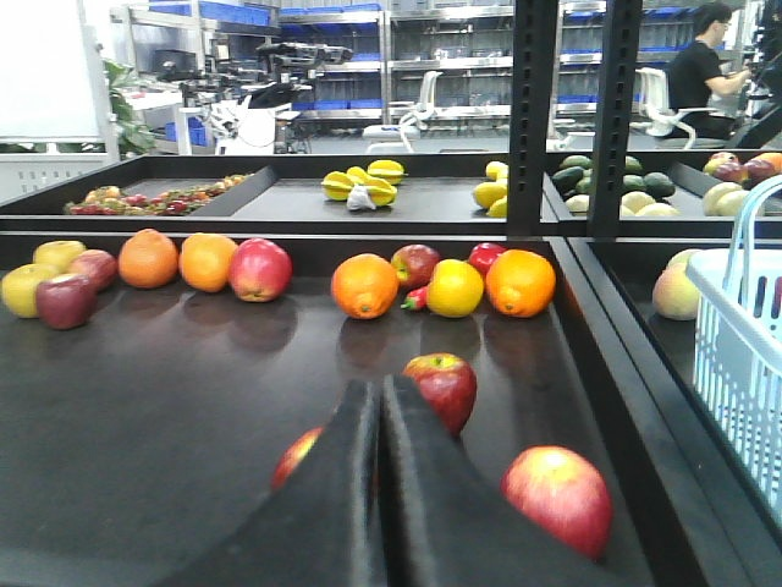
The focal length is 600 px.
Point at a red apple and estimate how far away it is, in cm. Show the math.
Location: (262, 268)
Edges: (260, 237), (260, 301)
Apparent size = 301 - 237 = 64 px
Physical size ~ 9.6 cm
Depth = focal length * physical size / apparent size = 600 * 9.6 / 64 = 90.0 cm
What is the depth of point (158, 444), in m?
0.587
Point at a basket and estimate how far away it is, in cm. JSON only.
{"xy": [737, 373], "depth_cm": 51.5}
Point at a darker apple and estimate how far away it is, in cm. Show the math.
Location: (413, 262)
Edges: (401, 286), (422, 245)
Apparent size = sqrt((422 - 401)**2 + (286 - 245)**2) = 46 px
Physical size ~ 7.1 cm
Depth = focal length * physical size / apparent size = 600 * 7.1 / 46 = 92.6 cm
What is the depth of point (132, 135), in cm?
266.2
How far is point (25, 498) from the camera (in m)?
0.517
